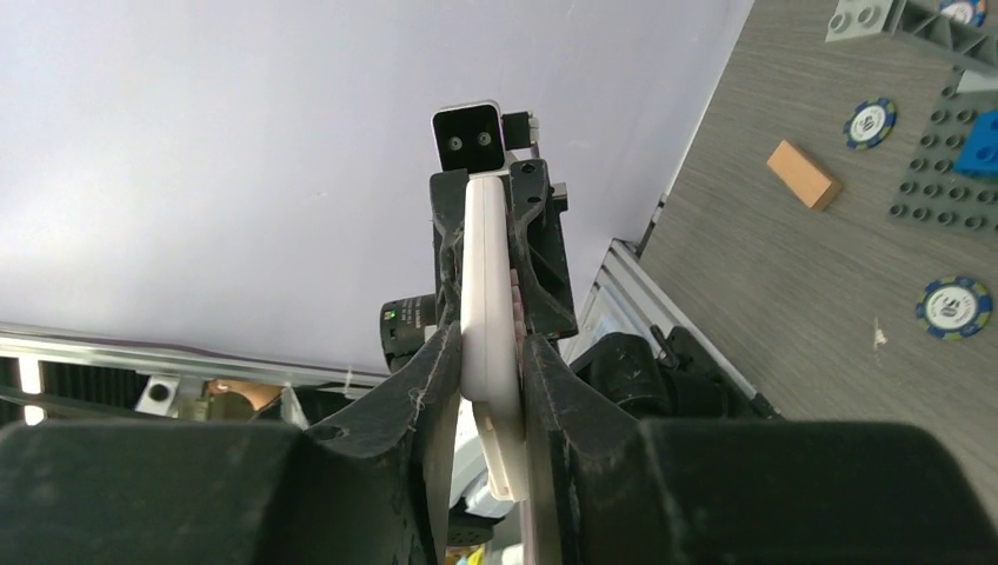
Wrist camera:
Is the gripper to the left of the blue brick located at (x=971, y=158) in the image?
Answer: yes
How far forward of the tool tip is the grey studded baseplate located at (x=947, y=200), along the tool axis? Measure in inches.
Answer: It's 6.5 in.
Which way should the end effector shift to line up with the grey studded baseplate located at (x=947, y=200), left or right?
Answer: It's right for the grey studded baseplate located at (x=947, y=200).
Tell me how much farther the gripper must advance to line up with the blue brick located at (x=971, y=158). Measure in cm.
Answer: 15.4 cm or so.
